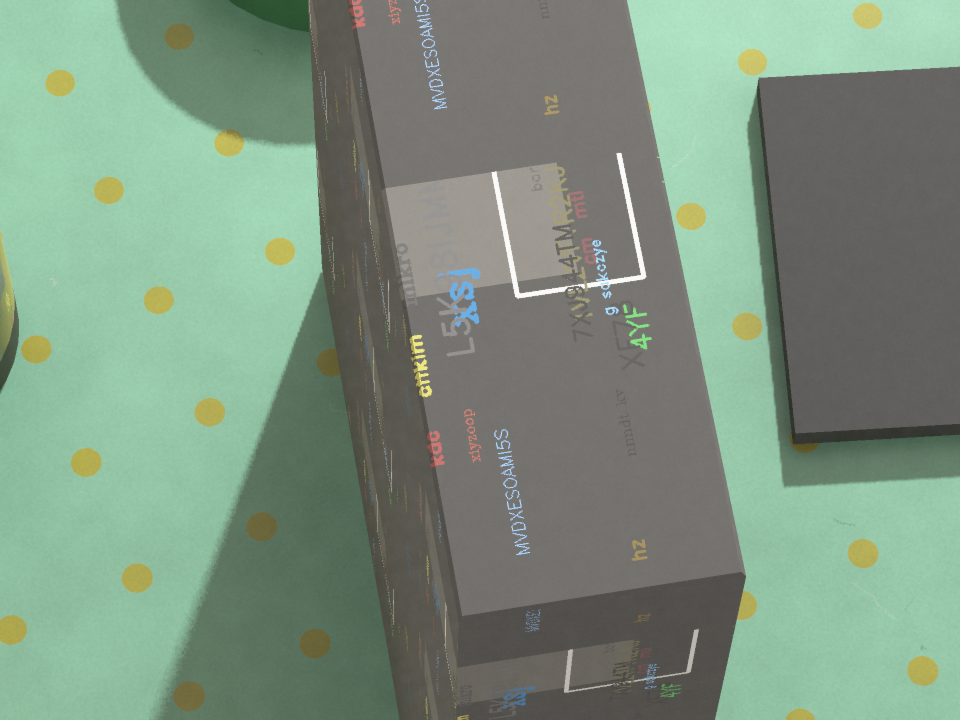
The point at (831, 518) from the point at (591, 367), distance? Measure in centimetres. They're about 31.4 centimetres apart.
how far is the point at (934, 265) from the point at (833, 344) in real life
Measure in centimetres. Close to 3.6 centimetres.
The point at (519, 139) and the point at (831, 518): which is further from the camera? The more distant is the point at (831, 518).
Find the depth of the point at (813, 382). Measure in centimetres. Somewhere near 110.8 centimetres.
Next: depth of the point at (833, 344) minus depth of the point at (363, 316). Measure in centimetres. 16.0 centimetres farther.
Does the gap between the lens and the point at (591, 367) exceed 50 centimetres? yes
